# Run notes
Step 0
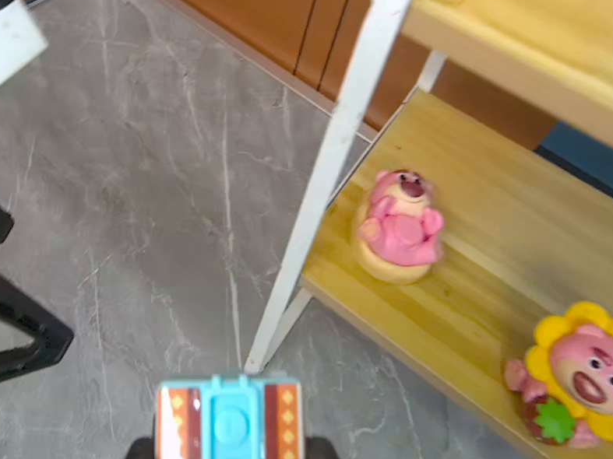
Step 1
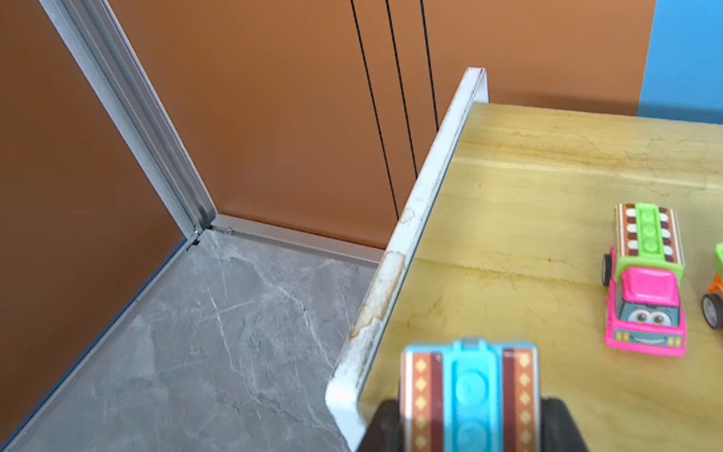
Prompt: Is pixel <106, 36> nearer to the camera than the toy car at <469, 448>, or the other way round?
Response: the toy car at <469, 448>

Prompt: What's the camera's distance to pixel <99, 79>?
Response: 66.3 centimetres

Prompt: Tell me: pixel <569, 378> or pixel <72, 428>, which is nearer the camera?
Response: pixel <569, 378>

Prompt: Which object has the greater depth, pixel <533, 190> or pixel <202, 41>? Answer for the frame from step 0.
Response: pixel <202, 41>

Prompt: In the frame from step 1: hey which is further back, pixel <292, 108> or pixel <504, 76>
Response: pixel <292, 108>

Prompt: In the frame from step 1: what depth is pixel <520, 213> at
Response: 24.4 centimetres

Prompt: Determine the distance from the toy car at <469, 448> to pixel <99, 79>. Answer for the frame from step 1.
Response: 69.2 centimetres

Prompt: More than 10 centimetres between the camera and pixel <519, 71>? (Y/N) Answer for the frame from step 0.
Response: Y

